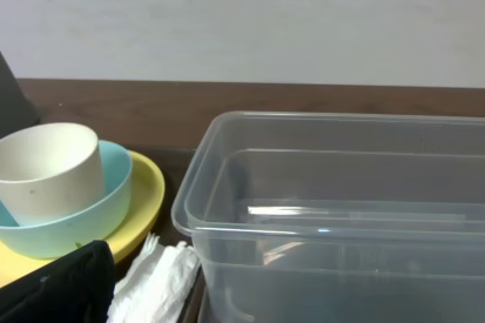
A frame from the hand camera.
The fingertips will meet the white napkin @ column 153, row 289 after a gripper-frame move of 10 centimeters left, 13 centimeters down and 12 centimeters forward.
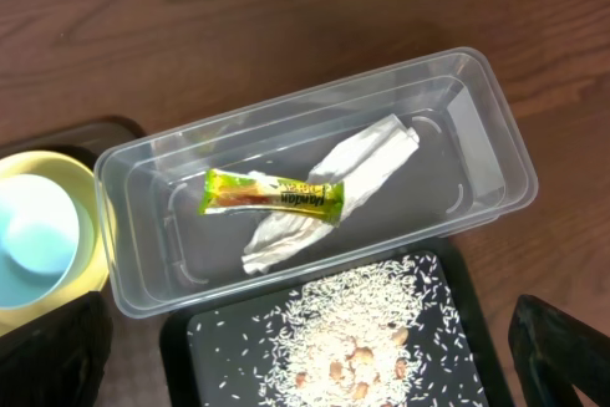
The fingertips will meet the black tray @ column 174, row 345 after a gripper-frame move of 12 centimeters left, 22 centimeters down and 20 centimeters forward.
